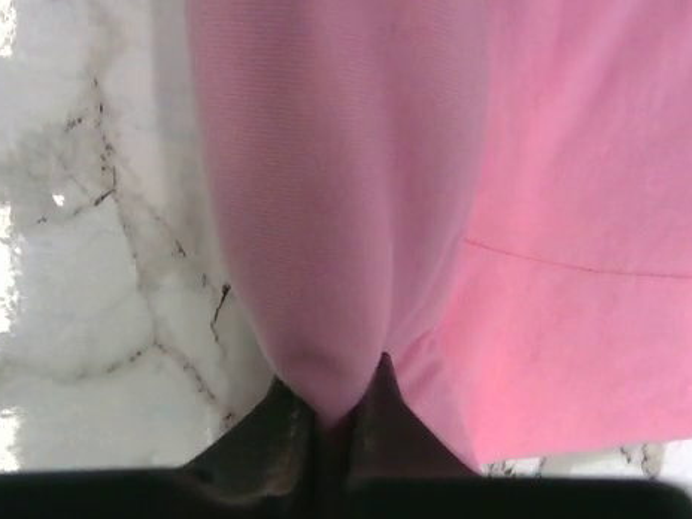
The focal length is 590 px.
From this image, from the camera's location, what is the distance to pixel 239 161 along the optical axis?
0.107 m

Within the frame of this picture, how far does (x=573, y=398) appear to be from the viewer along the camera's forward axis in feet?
0.618

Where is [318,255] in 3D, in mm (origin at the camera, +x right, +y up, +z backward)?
(-5, 1, -108)

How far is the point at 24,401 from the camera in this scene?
152 mm

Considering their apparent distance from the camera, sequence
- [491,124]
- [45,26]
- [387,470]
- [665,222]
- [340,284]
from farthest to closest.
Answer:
[665,222], [491,124], [45,26], [340,284], [387,470]

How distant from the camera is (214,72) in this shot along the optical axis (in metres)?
0.106

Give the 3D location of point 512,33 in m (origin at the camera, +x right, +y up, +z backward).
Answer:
(0.044, 0.060, -0.157)

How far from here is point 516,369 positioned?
0.181 metres

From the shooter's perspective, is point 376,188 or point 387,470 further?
point 376,188

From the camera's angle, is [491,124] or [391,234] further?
[491,124]

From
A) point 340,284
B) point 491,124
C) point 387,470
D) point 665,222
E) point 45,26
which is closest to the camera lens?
point 387,470

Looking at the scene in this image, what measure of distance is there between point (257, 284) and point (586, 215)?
4.44 inches

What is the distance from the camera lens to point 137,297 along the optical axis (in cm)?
15.4

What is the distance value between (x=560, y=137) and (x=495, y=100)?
0.080 feet

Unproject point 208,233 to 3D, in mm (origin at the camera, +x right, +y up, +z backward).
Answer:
(-36, 7, -155)

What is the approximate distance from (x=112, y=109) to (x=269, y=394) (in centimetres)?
8.1

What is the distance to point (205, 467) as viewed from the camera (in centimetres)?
7.7

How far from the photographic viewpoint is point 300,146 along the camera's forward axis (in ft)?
0.343

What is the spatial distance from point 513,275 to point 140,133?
4.35 inches

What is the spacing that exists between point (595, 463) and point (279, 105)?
0.572 feet

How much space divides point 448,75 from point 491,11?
4.9cm

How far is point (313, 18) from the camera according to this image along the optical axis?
101 millimetres

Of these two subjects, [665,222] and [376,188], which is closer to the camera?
[376,188]
